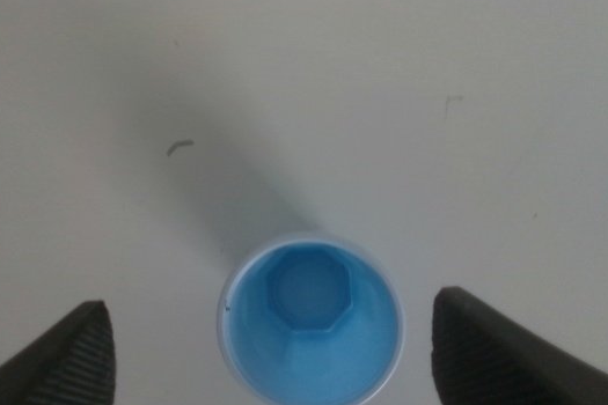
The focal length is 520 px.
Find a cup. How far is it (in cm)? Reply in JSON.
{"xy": [310, 321], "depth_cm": 27.1}
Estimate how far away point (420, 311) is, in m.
0.272
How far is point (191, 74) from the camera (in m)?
0.289
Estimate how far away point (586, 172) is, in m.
0.270
